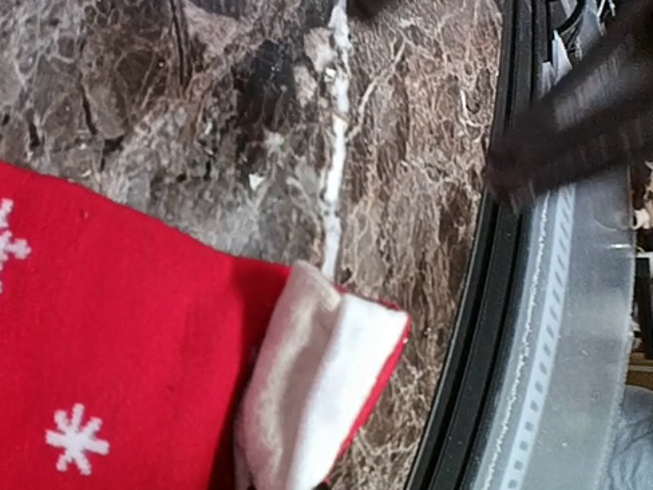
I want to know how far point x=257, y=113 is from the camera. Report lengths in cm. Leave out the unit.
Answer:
10.3
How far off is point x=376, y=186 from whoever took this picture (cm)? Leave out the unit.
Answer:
13.3
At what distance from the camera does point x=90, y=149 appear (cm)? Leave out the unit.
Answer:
7.4
